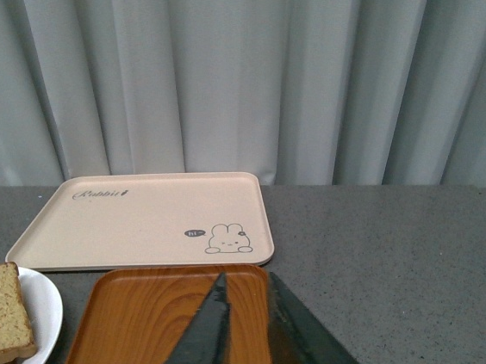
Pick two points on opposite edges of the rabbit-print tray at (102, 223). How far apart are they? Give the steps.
Physical size ≈ 37.8 cm
Edges: (29, 226), (266, 216)
Size in the image = √((266 − 29)² + (226 − 216)²) = 237 px
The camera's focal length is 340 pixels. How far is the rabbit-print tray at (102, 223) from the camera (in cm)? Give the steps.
Distance = focal length × physical size ÷ size in the image = 340 × 37.8 ÷ 237 = 54.2 cm
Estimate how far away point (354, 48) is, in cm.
55.8
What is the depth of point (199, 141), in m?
0.638
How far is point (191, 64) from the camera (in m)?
0.561
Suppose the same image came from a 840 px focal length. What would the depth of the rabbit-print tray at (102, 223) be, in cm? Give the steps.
Distance = focal length × physical size ÷ size in the image = 840 × 37.8 ÷ 237 = 134.0 cm
